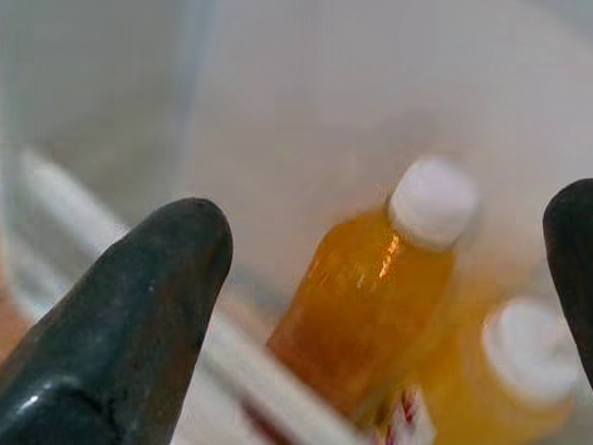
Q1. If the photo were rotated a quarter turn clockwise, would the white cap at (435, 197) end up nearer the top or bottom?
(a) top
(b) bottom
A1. b

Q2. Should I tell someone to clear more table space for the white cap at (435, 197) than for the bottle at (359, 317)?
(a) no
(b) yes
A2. a

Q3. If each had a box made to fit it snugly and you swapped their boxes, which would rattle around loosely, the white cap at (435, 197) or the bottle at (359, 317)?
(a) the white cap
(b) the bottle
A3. a

